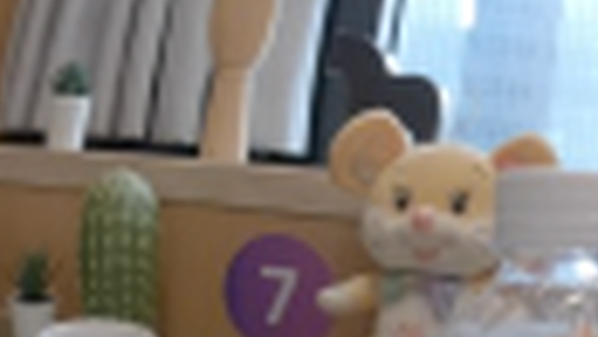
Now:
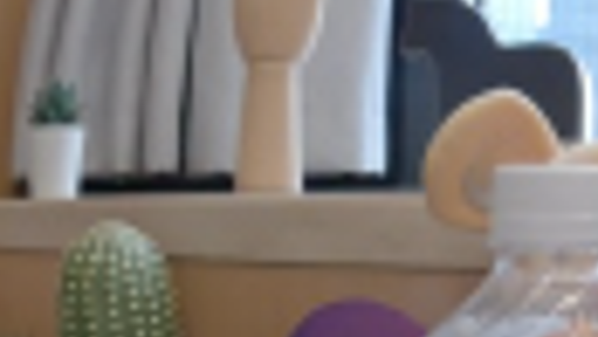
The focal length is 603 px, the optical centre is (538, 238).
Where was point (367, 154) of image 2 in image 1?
[292, 136]
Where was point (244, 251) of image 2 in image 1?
[209, 198]
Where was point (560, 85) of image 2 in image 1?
[424, 106]
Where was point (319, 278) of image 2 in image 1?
[257, 219]
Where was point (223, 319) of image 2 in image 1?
[189, 244]
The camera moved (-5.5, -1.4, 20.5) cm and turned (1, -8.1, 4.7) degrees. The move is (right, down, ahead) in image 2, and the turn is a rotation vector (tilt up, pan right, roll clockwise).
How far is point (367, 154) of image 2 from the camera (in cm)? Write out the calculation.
Match in image 1: (292, 136)
Lens distortion: too large to triangulate
Estimated depth ≈ 70.2 cm
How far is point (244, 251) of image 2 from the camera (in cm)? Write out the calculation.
Match in image 1: (209, 198)
Lens distortion: too large to triangulate
Estimated depth ≈ 35.8 cm
